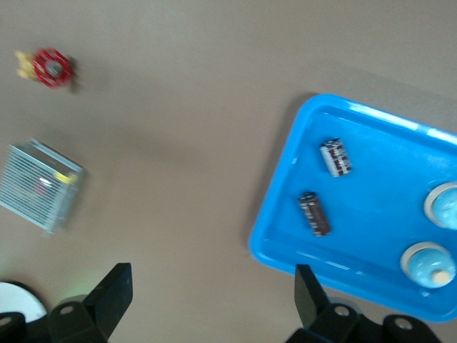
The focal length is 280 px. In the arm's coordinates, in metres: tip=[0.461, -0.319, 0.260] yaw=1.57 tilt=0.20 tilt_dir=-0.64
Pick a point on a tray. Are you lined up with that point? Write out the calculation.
Tray: at (400, 156)
Spot straight below the gripper: (244, 172)
Offset right in the picture ≈ 0.218 m
Offset up in the picture ≈ 0.025 m
Picture right, in the arm's axes = (cos(yaw), sin(yaw)) = (cos(1.57), sin(1.57)) = (0.001, 1.000)
Picture up, in the arm's axes = (-sin(yaw), cos(yaw)) = (-1.000, 0.001)
Move = offset right × picture right + offset up × picture up = 0.218 × (0.001, 1.000) + 0.025 × (-1.000, 0.001) = (-0.025, 0.218) m
Goal = tip + move = (0.461, -0.319) + (-0.025, 0.218) = (0.436, -0.101) m
Length of the move = √((-0.025)² + 0.218²) = 0.219 m
Lined up (within 0.02 m)? 0.219 ≥ 0.02, so no
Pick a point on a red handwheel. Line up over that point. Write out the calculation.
Red handwheel: at (51, 66)
Spot straight below the gripper: (244, 172)
Offset right in the picture ≈ -0.263 m
Offset up in the picture ≈ 0.157 m
Picture right, in the arm's axes = (cos(yaw), sin(yaw)) = (cos(1.57), sin(1.57)) = (0.001, 1.000)
Picture up, in the arm's axes = (-sin(yaw), cos(yaw)) = (-1.000, 0.001)
Move = offset right × picture right + offset up × picture up = -0.263 × (0.001, 1.000) + 0.157 × (-1.000, 0.001) = (-0.157, -0.263) m
Goal = tip + move = (0.461, -0.319) + (-0.157, -0.263) = (0.304, -0.582) m
Length of the move = √((-0.157)² + (-0.263)²) = 0.306 m
Lined up already (within 0.02 m)? 0.306 ≥ 0.02, so no
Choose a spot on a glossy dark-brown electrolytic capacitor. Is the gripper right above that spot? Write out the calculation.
Glossy dark-brown electrolytic capacitor: at (308, 201)
Spot straight below the gripper: (244, 172)
Offset right in the picture ≈ 0.091 m
Offset up in the picture ≈ -0.034 m
Picture right, in the arm's axes = (cos(yaw), sin(yaw)) = (cos(1.57), sin(1.57)) = (0.001, 1.000)
Picture up, in the arm's axes = (-sin(yaw), cos(yaw)) = (-1.000, 0.001)
Move = offset right × picture right + offset up × picture up = 0.091 × (0.001, 1.000) + (-0.034) × (-1.000, 0.001) = (0.034, 0.091) m
Goal = tip + move = (0.461, -0.319) + (0.034, 0.091) = (0.495, -0.228) m
Length of the move = √(0.034² + 0.091²) = 0.097 m
Lined up (within 0.02 m)? 0.097 ≥ 0.02, so no
